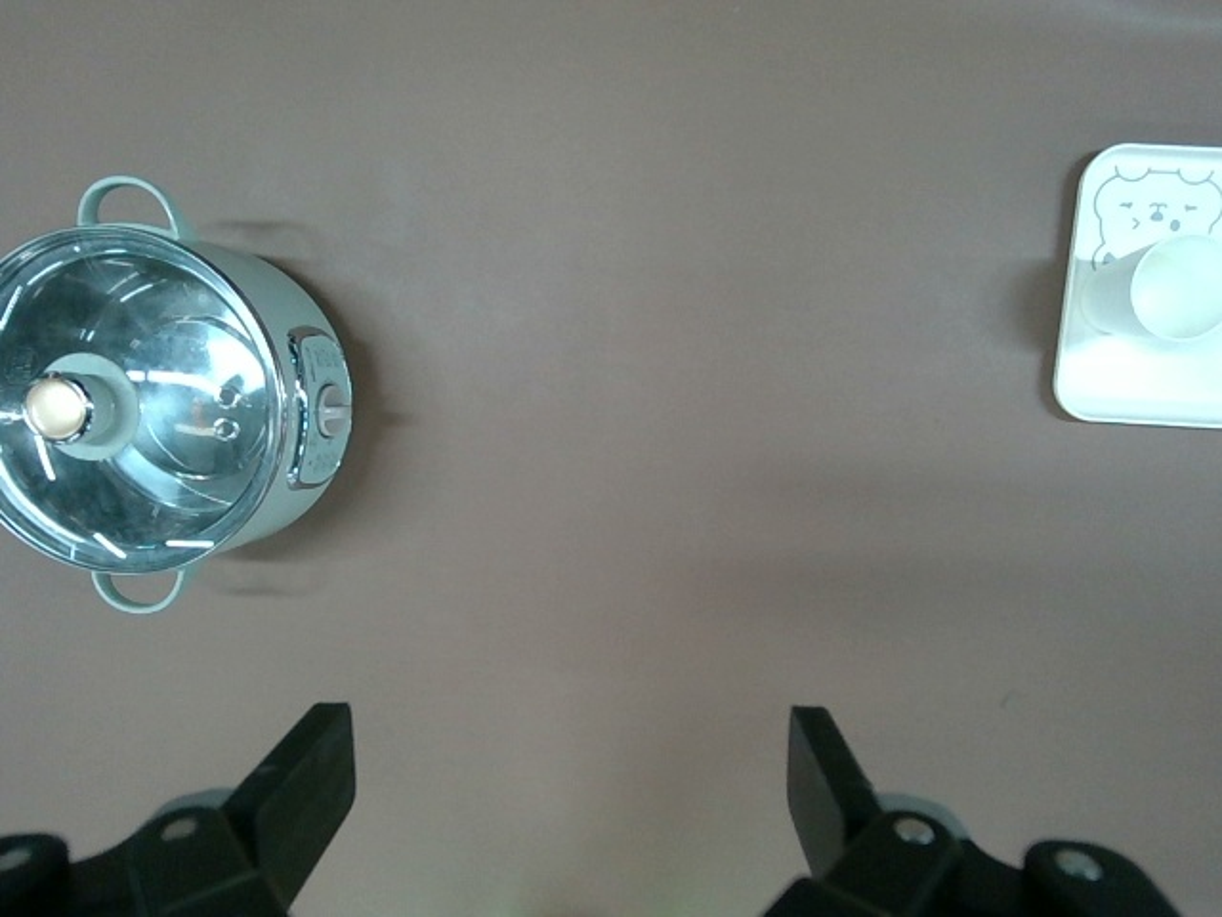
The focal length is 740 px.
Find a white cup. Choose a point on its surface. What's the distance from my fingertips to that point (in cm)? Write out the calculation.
Where the fingertips would meet: at (570, 746), depth ≈ 16.4 cm
White cup: at (1159, 295), depth ≈ 52.8 cm
Ahead = object depth − fingertip depth = 52.8 − 16.4 = 36.4 cm
Right of the fingertips ≈ 40.1 cm
Down from the fingertips ≈ -18.6 cm
Distance = √(ahead² + right² + down²) = √(36.4² + 40.1² + (-18.6)²) = 57.3 cm
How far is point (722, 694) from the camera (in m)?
0.66
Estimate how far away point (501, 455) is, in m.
0.64
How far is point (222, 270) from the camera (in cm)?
50.6
